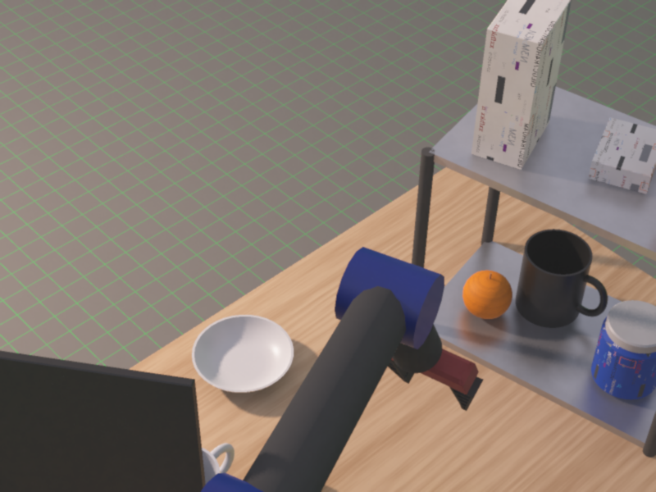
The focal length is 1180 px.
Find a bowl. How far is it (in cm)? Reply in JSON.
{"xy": [243, 353], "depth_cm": 152.9}
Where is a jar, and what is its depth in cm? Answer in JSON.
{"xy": [626, 351], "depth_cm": 141.7}
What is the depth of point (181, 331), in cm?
238.9
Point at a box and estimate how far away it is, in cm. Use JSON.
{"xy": [519, 79], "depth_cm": 125.8}
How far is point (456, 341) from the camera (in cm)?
154.0
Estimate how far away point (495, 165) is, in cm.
134.2
